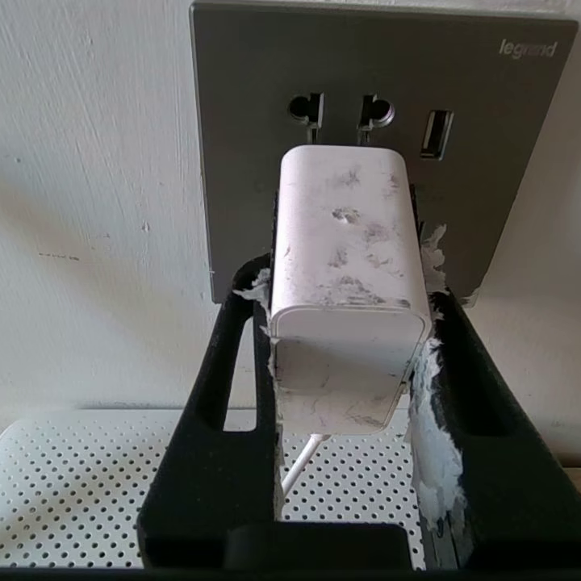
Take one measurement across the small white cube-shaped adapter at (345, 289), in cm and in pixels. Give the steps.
True size ≈ 2.9 cm
Edges: (272, 289), (424, 289)
Apparent size = 424 − 272 = 152 px
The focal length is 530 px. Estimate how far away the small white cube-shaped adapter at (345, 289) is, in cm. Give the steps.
Distance = focal length × true size / apparent size = 530 × 2.9 / 152 = 10.1 cm
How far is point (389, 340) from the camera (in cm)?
10.1
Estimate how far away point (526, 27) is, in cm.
11.7
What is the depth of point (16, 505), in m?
0.19
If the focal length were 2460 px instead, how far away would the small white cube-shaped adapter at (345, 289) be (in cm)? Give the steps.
Distance = focal length × true size / apparent size = 2460 × 2.9 / 152 = 46.9 cm
